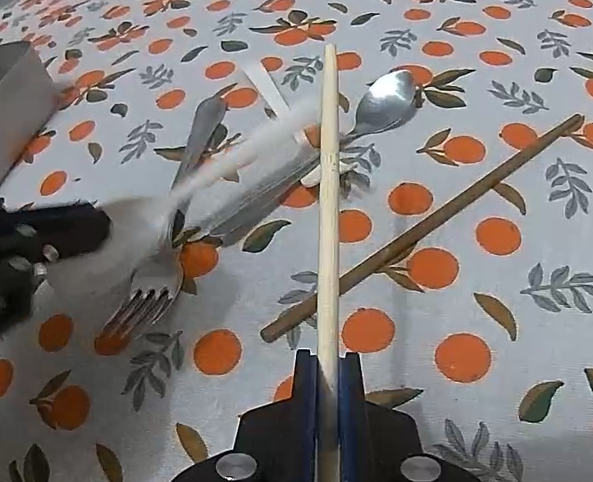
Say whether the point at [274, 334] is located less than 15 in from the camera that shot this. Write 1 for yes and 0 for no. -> 1
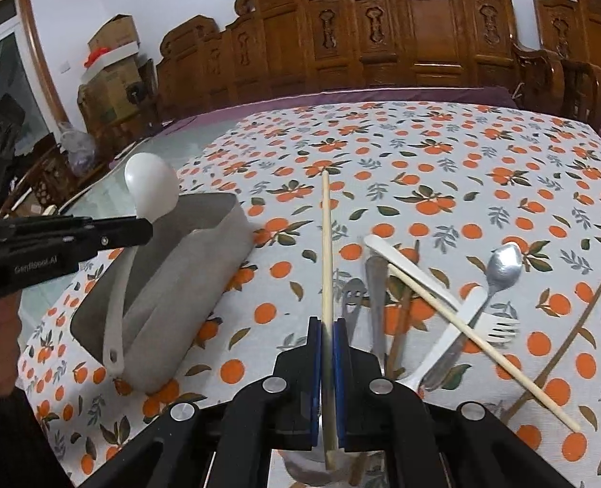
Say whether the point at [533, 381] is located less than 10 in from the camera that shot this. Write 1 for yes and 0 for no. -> 1
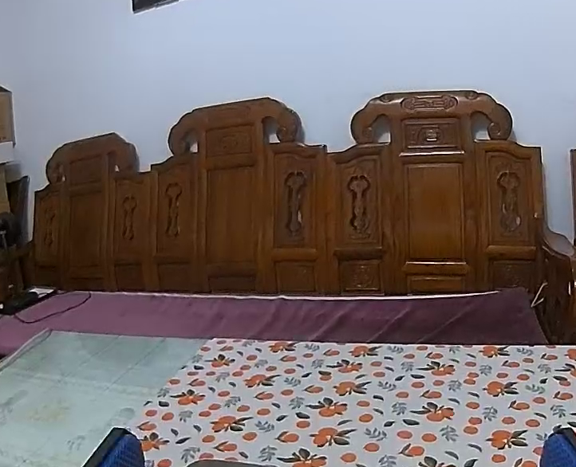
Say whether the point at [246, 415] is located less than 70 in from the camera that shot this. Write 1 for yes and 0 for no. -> 1
